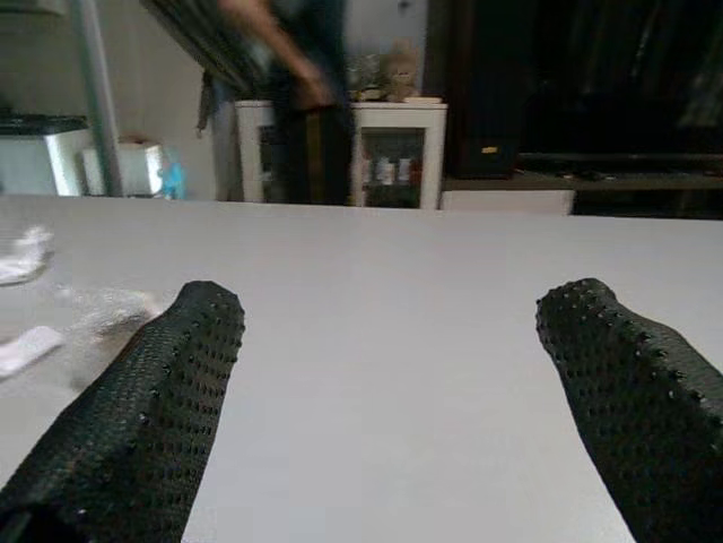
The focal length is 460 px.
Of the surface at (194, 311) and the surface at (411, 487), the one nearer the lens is the surface at (194, 311).
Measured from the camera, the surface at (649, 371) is 7 cm away.
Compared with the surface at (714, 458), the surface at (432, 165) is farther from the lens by 133 cm.
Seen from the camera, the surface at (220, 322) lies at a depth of 9 cm.
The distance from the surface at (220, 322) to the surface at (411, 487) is 17 cm.
